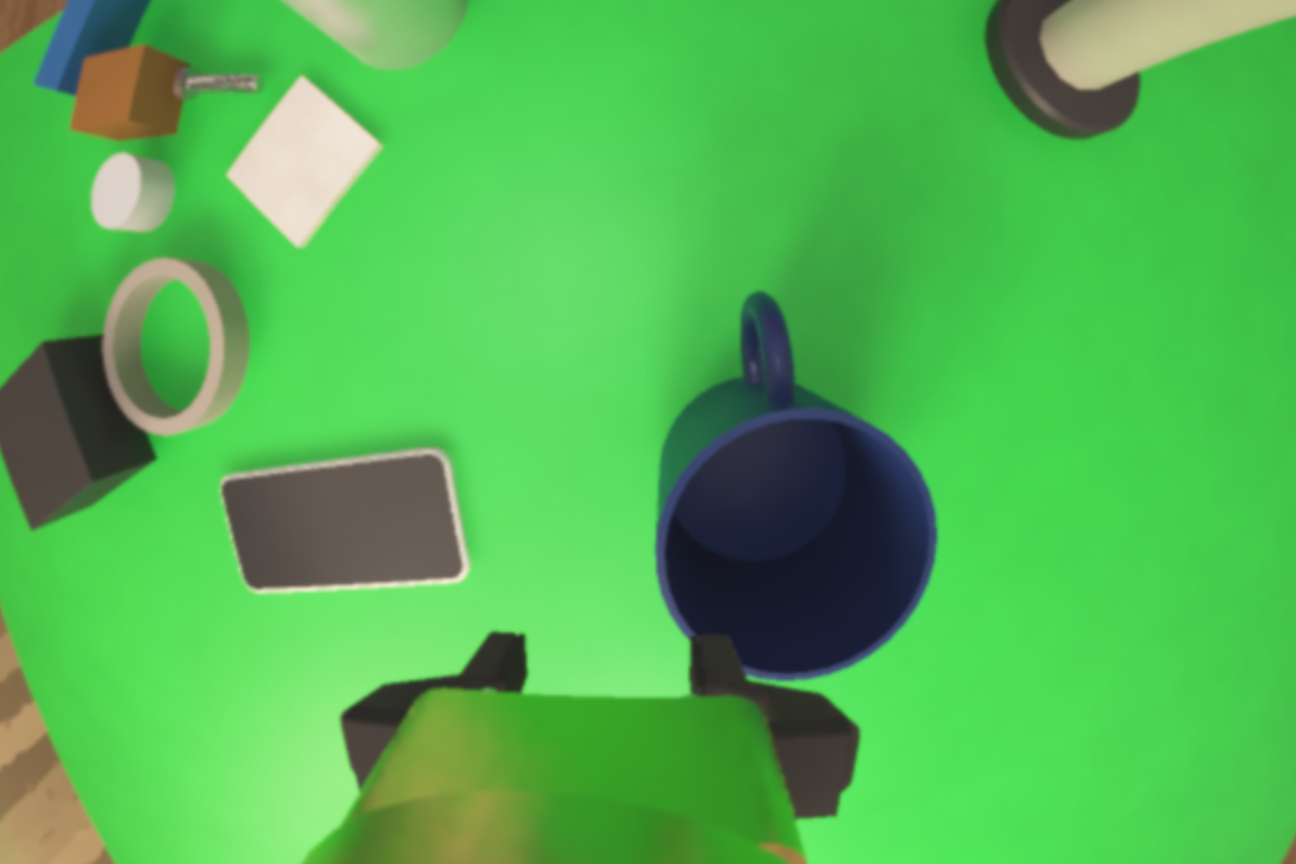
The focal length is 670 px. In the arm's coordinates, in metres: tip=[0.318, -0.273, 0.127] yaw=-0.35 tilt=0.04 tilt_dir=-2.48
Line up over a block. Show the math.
Block: pixel (129, 94)
Where the gripper would land: (635, 492)
Offset right in the picture ≈ -0.262 m
Offset up in the picture ≈ 0.215 m
Picture right, in the arm's axes = (cos(yaw), sin(yaw)) = (cos(-0.35), sin(-0.35)) = (0.939, -0.343)
Picture up, in the arm's axes = (-sin(yaw), cos(yaw)) = (0.343, 0.939)
Move = offset right · picture right + offset up · picture up = -0.262 · (0.939, -0.343) + 0.215 · (0.343, 0.939) = (-0.172, 0.292) m
Goal = tip + move = (0.318, -0.273) + (-0.172, 0.292) = (0.146, 0.019) m
Length of the move = √((-0.172)² + 0.292²) = 0.339 m
Lined up to begin with (within 0.02 m)? 0.339 ≥ 0.02, so no
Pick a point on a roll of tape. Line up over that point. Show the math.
Roll of tape: pixel (129, 346)
Where the gripper would land: (635, 492)
Offset right in the picture ≈ -0.288 m
Offset up in the picture ≈ 0.081 m
Picture right, in the arm's axes = (cos(yaw), sin(yaw)) = (cos(-0.35), sin(-0.35)) = (0.939, -0.343)
Picture up, in the arm's axes = (-sin(yaw), cos(yaw)) = (0.343, 0.939)
Move = offset right · picture right + offset up · picture up = -0.288 · (0.939, -0.343) + 0.081 · (0.343, 0.939) = (-0.243, 0.175) m
Goal = tip + move = (0.318, -0.273) + (-0.243, 0.175) = (0.075, -0.098) m
Length of the move = √((-0.243)² + 0.175²) = 0.299 m
Lined up to begin with (within 0.02 m)? 0.299 ≥ 0.02, so no
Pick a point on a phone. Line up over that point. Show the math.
Phone: pixel (348, 522)
Where the gripper would land: (635, 492)
Offset right in the picture ≈ -0.146 m
Offset up in the picture ≈ -0.016 m
Picture right, in the arm's axes = (cos(yaw), sin(yaw)) = (cos(-0.35), sin(-0.35)) = (0.939, -0.343)
Picture up, in the arm's axes = (-sin(yaw), cos(yaw)) = (0.343, 0.939)
Move = offset right · picture right + offset up · picture up = -0.146 · (0.939, -0.343) + (-0.016) · (0.343, 0.939) = (-0.143, 0.035) m
Goal = tip + move = (0.318, -0.273) + (-0.143, 0.035) = (0.175, -0.238) m
Length of the move = √((-0.143)² + 0.035²) = 0.147 m
Lined up to begin with (within 0.02 m)? 0.147 ≥ 0.02, so no
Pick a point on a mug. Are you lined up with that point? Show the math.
Mug: pixel (789, 517)
Where the gripper would land: (635, 492)
Offset right in the picture ≈ 0.073 m
Offset up in the picture ≈ -0.011 m
Picture right, in the arm's axes = (cos(yaw), sin(yaw)) = (cos(-0.35), sin(-0.35)) = (0.939, -0.343)
Picture up, in the arm's axes = (-sin(yaw), cos(yaw)) = (0.343, 0.939)
Move = offset right · picture right + offset up · picture up = 0.073 · (0.939, -0.343) + (-0.011) · (0.343, 0.939) = (0.065, -0.035) m
Goal = tip + move = (0.318, -0.273) + (0.065, -0.035) = (0.383, -0.308) m
Length of the move = √(0.065² + (-0.035)²) = 0.074 m
Lined up (within 0.02 m)? 0.074 ≥ 0.02, so no
